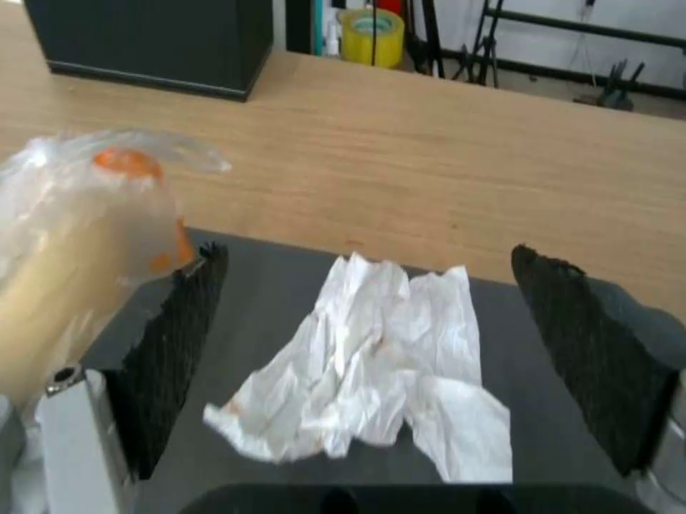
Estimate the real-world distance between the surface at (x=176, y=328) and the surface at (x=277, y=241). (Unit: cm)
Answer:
Around 15.4 cm, point to point.
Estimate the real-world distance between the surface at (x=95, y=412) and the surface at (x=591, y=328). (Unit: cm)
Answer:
Around 11.0 cm, point to point.
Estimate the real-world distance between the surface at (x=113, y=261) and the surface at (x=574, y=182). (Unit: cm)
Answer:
Around 34.9 cm, point to point.
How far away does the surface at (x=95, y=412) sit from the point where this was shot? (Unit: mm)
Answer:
Somewhere near 61 mm.
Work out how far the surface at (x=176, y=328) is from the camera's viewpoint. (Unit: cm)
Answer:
Somewhere near 8.5 cm.
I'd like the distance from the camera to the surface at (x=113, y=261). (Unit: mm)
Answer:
132 mm.
